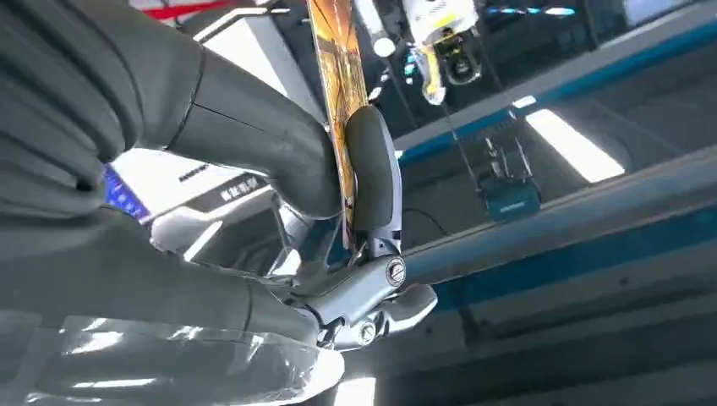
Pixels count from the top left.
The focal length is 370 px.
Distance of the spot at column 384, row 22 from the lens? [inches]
Somewhere near 68.7 inches.
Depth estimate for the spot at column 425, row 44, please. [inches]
Roughly 65.8 inches from the viewpoint.
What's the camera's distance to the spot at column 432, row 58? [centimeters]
About 168.2 centimeters.
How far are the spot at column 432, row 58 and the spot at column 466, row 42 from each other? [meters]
~0.190 meters
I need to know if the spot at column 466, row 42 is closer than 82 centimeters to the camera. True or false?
False
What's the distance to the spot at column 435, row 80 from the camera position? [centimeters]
About 171.9 centimeters from the camera.
